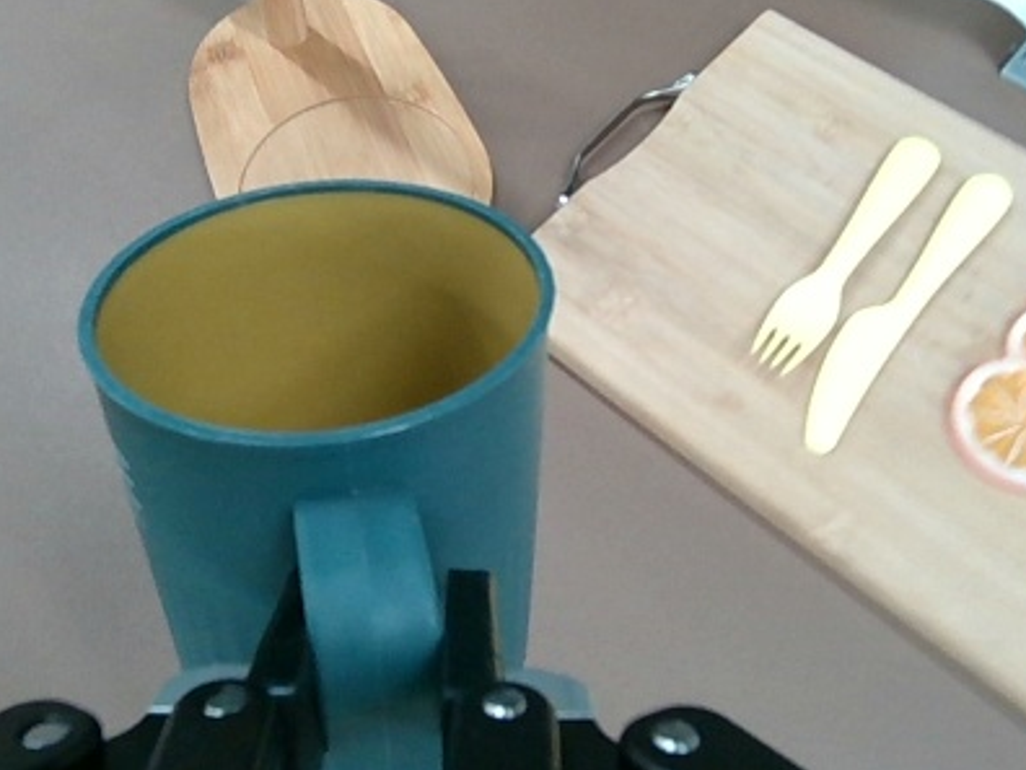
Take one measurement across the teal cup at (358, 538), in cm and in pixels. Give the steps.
Actual size ≈ 6.8 cm
Edges: (138, 521), (533, 552)
Apparent size = sqrt((533 - 138)^2 + (552 - 521)^2) = 396 px
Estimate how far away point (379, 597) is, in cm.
13.4
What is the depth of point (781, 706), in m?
0.38
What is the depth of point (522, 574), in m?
0.18
